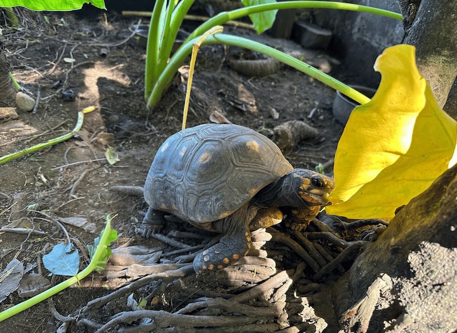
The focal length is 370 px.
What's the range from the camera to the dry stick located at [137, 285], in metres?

0.589 m

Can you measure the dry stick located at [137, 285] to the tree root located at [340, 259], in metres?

0.330 m

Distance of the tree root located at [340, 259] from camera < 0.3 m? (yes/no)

no

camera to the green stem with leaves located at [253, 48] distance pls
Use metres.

0.793 m

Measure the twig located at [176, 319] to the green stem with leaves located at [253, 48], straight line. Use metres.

0.559 m

